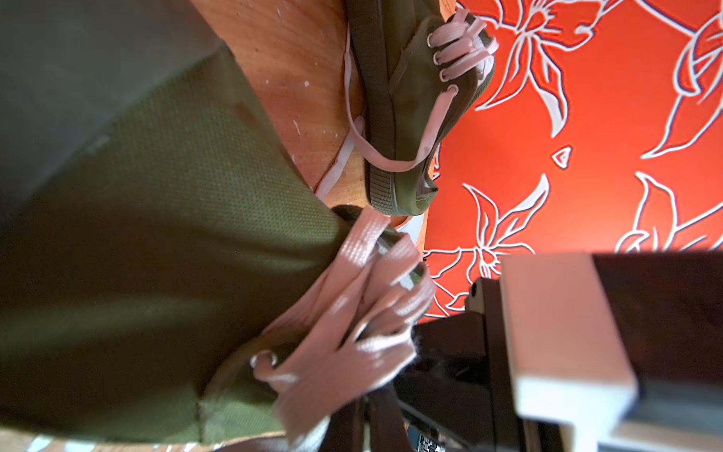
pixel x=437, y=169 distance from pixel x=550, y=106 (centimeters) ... 26.2
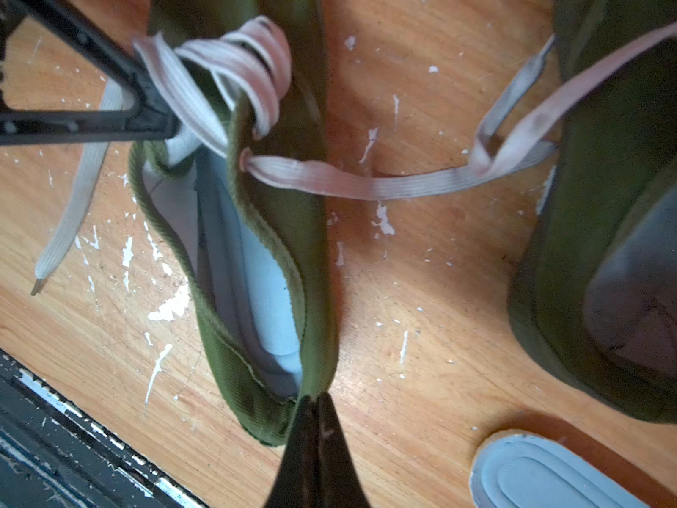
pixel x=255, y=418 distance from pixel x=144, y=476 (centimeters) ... 15.7
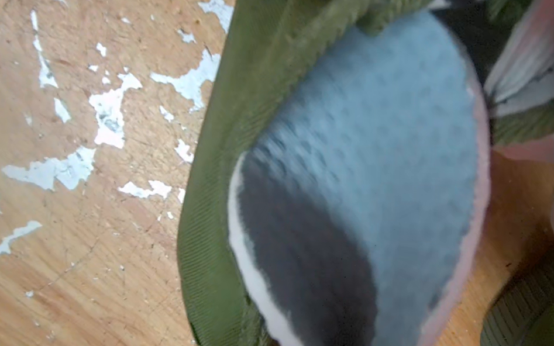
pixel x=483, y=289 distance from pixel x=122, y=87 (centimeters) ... 19.4
